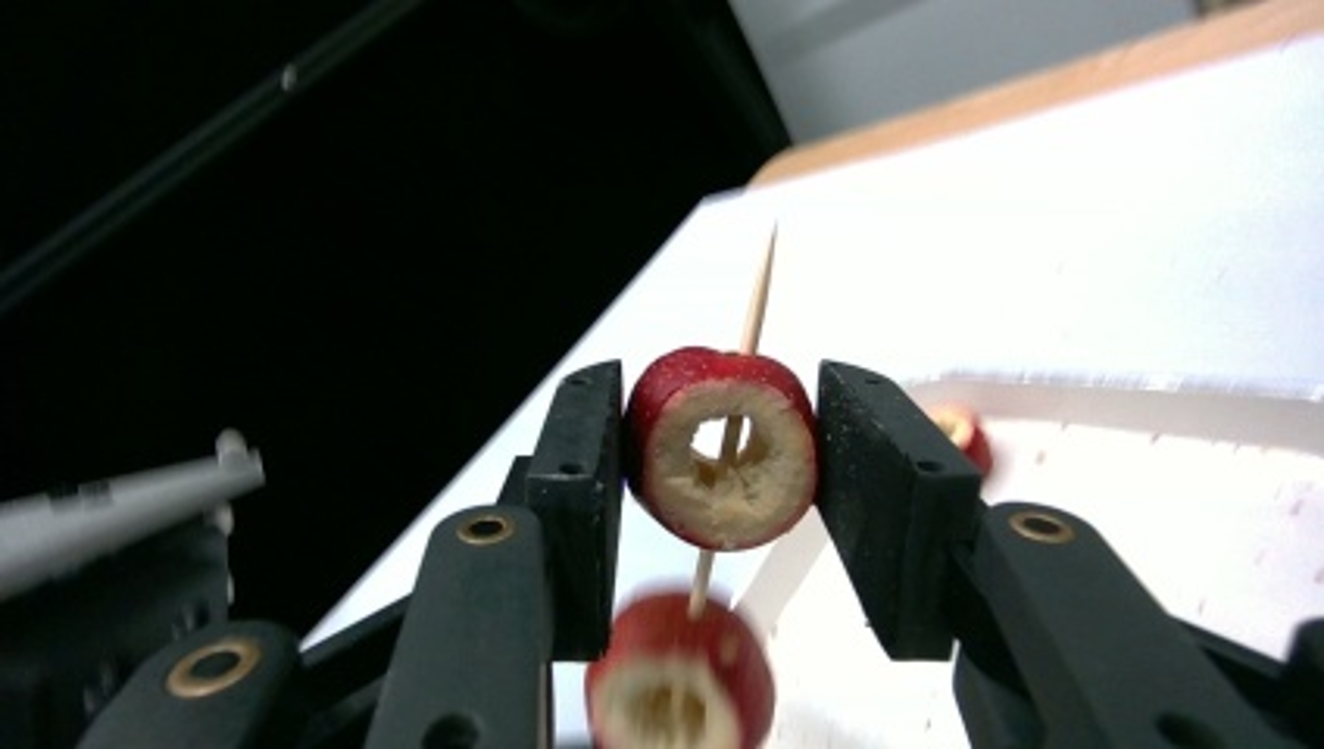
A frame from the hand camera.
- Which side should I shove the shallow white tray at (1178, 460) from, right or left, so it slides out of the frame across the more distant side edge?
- right
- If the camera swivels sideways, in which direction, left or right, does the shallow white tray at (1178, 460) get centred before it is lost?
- right
